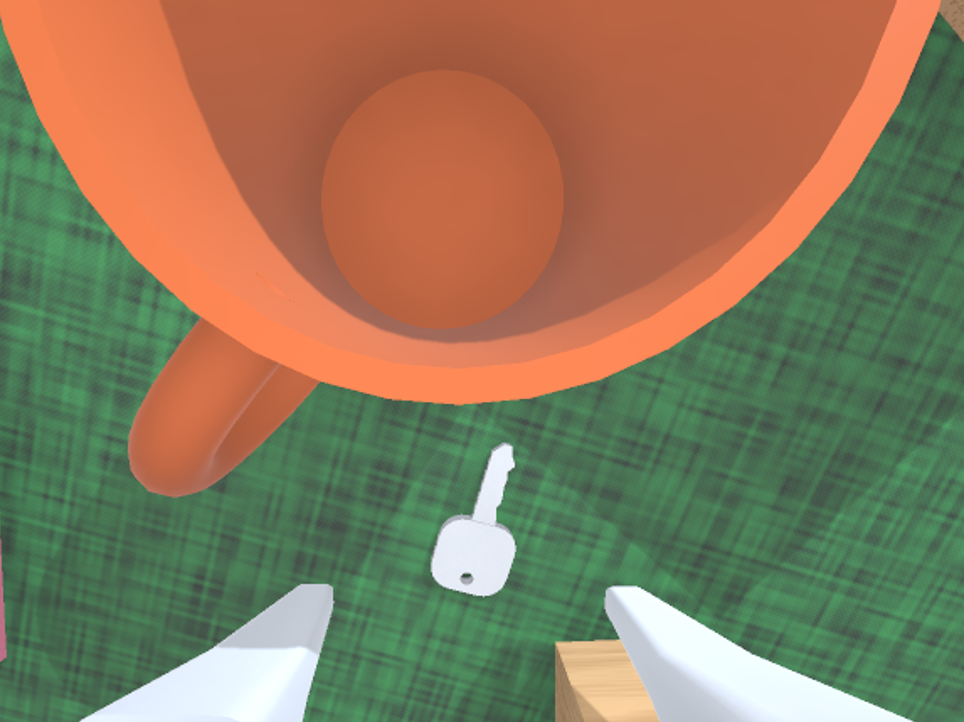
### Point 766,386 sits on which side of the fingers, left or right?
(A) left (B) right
(B) right

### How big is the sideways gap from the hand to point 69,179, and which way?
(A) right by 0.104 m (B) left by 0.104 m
(B) left by 0.104 m

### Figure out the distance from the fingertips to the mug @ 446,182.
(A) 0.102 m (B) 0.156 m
(A) 0.102 m

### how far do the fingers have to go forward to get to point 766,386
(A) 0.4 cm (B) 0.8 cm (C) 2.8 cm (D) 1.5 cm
(C) 2.8 cm

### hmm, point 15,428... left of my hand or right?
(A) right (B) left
(B) left

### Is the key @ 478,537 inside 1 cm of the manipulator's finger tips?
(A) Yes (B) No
(B) No

